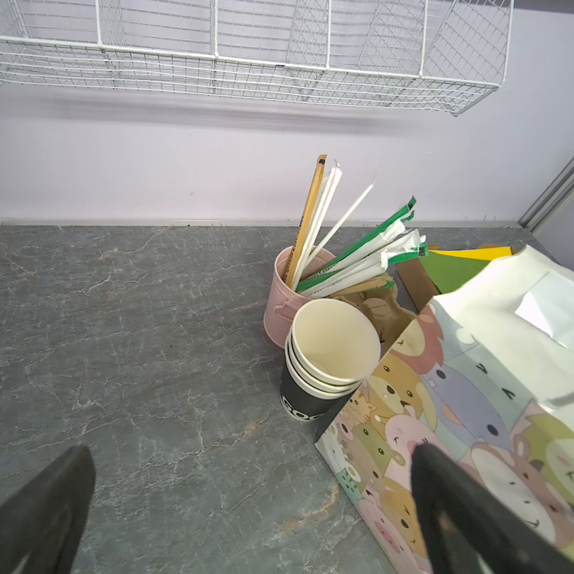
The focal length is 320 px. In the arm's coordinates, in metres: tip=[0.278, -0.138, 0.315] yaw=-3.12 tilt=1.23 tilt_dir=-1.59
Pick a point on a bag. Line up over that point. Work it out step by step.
Bag: at (470, 383)
Going straight down, the gripper lands at: (206, 568)
Offset right in the picture ≈ 0.139 m
Offset up in the picture ≈ 0.059 m
Picture right, in the arm's axes = (cos(yaw), sin(yaw)) = (cos(-3.12), sin(-3.12)) = (-1.000, -0.022)
Picture up, in the arm's axes = (-sin(yaw), cos(yaw)) = (0.022, -1.000)
Move = offset right × picture right + offset up × picture up = 0.139 × (-1.000, -0.022) + 0.059 × (0.022, -1.000) = (-0.138, -0.062) m
Target = tip + move = (0.278, -0.138) + (-0.138, -0.062) = (0.140, -0.200) m
Length of the move = √((-0.138)² + (-0.062)²) = 0.151 m
Already lined up (within 0.02 m)? 0.151 ≥ 0.02, so no
